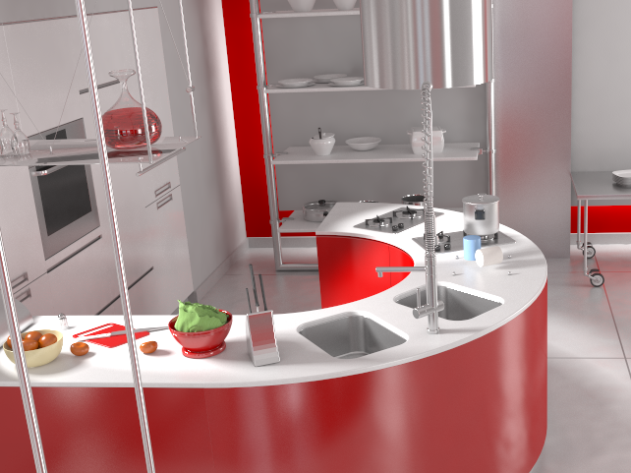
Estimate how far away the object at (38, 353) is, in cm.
316.2
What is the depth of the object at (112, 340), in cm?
337.7
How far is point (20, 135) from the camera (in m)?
2.976
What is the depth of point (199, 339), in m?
3.133
